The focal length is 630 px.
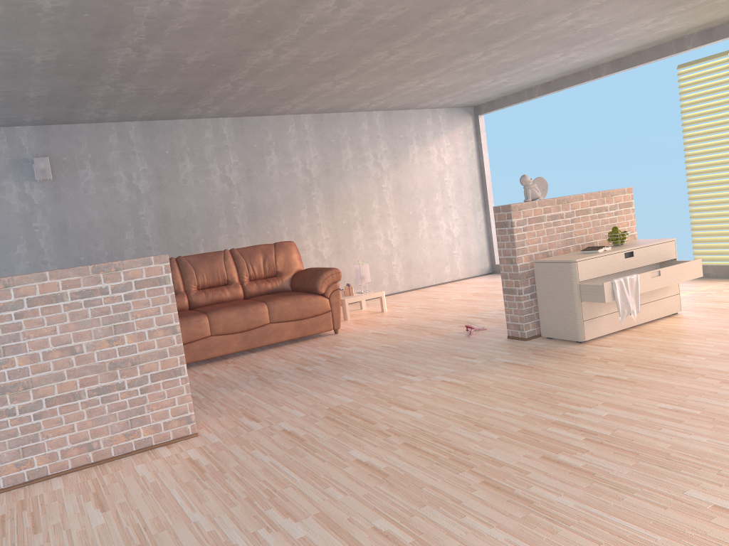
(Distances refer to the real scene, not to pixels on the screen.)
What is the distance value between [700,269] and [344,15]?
3.26 m

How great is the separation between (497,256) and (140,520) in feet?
24.5

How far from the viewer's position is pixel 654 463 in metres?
2.51

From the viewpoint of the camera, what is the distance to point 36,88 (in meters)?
5.03

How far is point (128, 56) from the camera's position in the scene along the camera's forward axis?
4511 millimetres

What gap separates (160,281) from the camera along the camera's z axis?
3.51 meters

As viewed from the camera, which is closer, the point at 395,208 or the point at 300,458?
the point at 300,458

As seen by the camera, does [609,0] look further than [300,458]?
Yes

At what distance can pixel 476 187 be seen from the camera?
9271mm

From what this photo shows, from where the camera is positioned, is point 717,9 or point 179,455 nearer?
point 179,455

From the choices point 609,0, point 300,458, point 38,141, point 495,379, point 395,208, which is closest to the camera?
point 300,458

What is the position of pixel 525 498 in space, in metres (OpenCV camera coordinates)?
(0.60, 0.84, 2.36)

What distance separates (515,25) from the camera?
5067 mm

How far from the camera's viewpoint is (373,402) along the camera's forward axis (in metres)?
3.81

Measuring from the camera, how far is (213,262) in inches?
250

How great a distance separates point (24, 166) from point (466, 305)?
480 centimetres

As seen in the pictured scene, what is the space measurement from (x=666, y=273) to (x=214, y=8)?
361cm

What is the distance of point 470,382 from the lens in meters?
3.97

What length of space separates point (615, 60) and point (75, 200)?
6082mm

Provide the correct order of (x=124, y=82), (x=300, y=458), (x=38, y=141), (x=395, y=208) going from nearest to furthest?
(x=300, y=458) → (x=124, y=82) → (x=38, y=141) → (x=395, y=208)

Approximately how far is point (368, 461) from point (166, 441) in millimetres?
1288

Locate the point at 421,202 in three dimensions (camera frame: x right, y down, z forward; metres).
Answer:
(0.80, -0.98, 8.79)

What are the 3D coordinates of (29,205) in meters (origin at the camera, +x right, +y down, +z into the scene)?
(-3.40, -0.68, 6.41)
